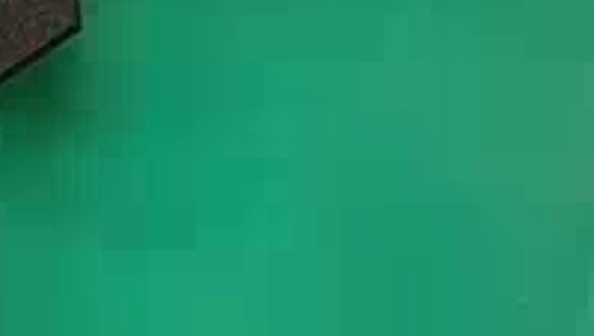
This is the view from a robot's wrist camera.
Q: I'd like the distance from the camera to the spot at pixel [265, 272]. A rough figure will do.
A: The camera is 13 in from the spot at pixel [265, 272].
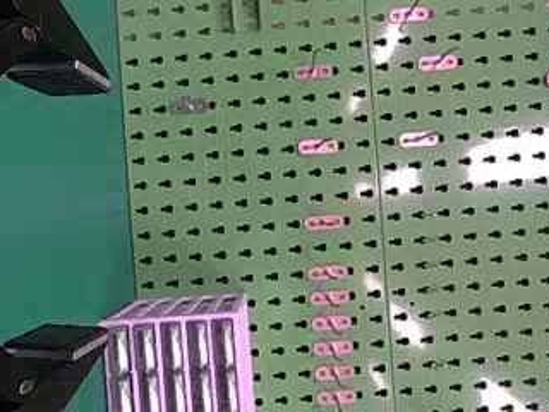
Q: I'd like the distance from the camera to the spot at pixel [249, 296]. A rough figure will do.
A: The camera is 29 in from the spot at pixel [249, 296].
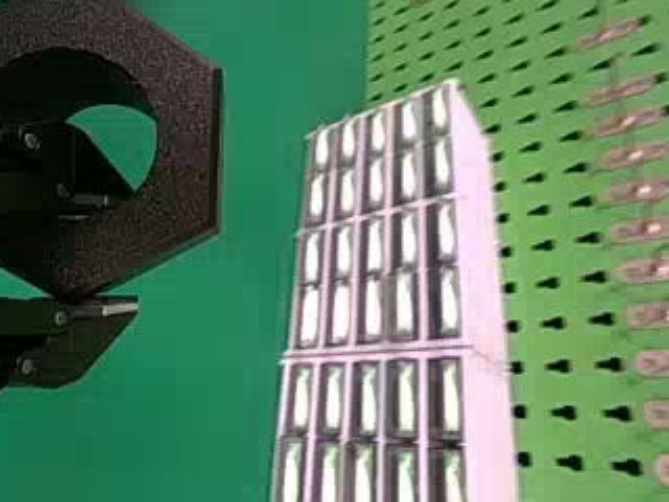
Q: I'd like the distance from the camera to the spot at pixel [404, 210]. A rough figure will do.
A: The camera is 21 in from the spot at pixel [404, 210].
